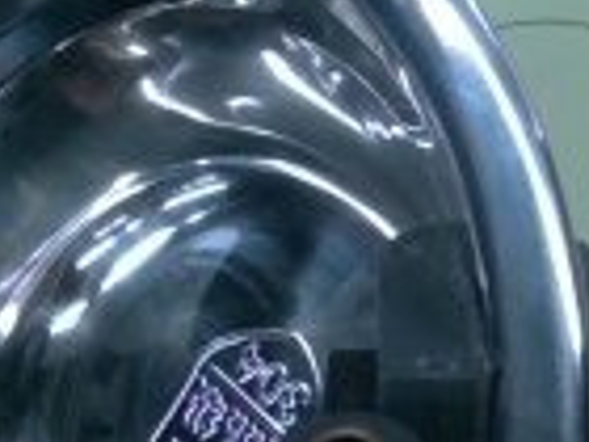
Operator: distance camera point x=128, y=14
Measure in metres. Digits only.
Robot: 0.131
Operator: How far from point x=115, y=372 is point x=128, y=14, in metres? Digits only.
Robot: 0.053
Operator: Depth reading at point x=98, y=292, in metres? Digits only.
Robot: 0.149
Operator: What's the camera's distance to point x=372, y=170, in metres? Digits only.
Robot: 0.118
Operator: closer one? point x=502, y=258 / point x=115, y=372
Robot: point x=502, y=258
Operator: Estimate the distance between the camera and point x=292, y=334. Measure in metres. Digits only.
Robot: 0.124
